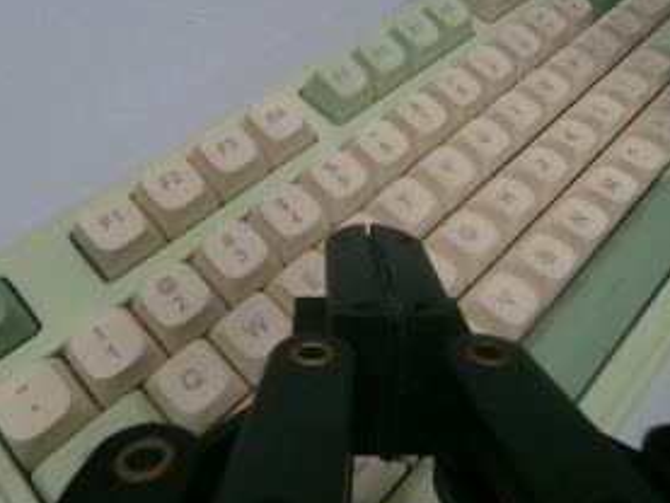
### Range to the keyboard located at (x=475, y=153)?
16.5 centimetres.

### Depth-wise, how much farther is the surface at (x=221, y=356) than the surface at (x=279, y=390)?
6.2 centimetres.

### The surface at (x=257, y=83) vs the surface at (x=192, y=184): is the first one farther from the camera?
Yep.

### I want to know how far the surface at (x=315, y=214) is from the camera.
14.3 centimetres.

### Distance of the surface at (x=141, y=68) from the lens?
22.3 centimetres.

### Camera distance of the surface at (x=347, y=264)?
8.3 centimetres.

